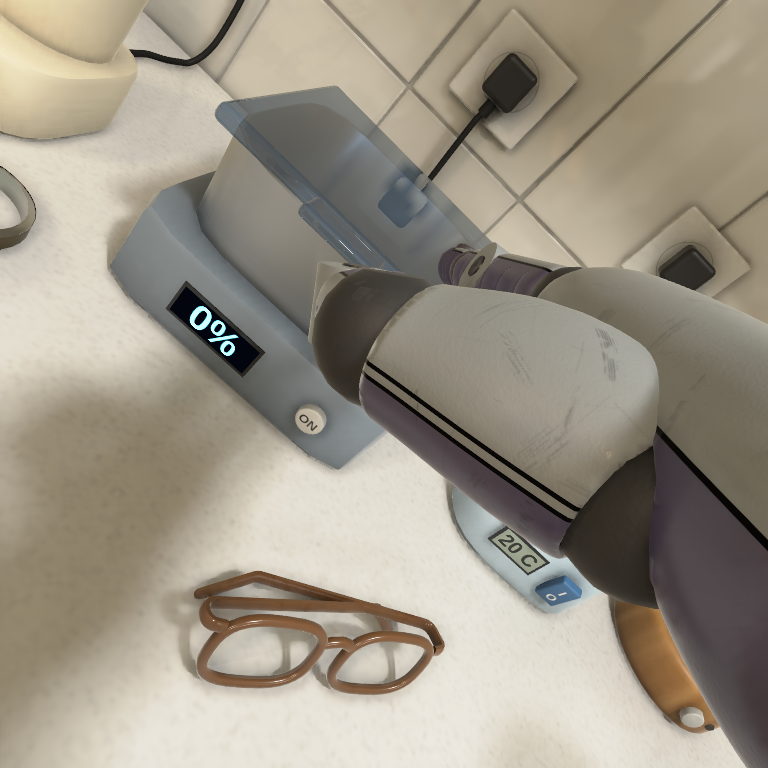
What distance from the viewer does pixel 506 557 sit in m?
0.434

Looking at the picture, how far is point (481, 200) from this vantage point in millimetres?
634

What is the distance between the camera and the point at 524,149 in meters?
0.602

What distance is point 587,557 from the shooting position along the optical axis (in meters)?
0.080

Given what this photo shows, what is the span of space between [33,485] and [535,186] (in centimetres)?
51.8

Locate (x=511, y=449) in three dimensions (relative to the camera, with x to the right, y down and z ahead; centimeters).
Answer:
(1.7, 0.9, 8.3)

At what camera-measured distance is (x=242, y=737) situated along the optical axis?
0.848 ft

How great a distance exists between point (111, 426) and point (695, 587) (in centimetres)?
29.5

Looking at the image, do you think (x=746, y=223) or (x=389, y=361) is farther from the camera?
(x=746, y=223)

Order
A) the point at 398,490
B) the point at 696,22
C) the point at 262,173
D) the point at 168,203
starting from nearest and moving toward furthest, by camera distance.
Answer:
the point at 262,173
the point at 168,203
the point at 398,490
the point at 696,22

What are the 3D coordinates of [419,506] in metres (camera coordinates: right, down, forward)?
(0.025, 0.085, 0.436)

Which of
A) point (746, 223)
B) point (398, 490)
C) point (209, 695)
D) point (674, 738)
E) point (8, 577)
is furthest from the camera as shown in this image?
point (746, 223)

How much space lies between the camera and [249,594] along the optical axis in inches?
11.89

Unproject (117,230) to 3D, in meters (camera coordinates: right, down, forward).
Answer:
(-0.170, -0.098, 0.400)

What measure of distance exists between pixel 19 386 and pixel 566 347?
0.279m

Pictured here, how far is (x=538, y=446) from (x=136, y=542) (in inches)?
9.67

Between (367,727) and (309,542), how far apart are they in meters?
0.096

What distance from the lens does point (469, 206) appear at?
640mm

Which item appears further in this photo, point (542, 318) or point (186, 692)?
point (186, 692)

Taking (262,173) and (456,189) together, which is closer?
(262,173)

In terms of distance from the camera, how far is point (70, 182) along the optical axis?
0.397m

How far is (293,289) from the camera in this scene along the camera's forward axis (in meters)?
0.355

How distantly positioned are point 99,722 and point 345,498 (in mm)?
188
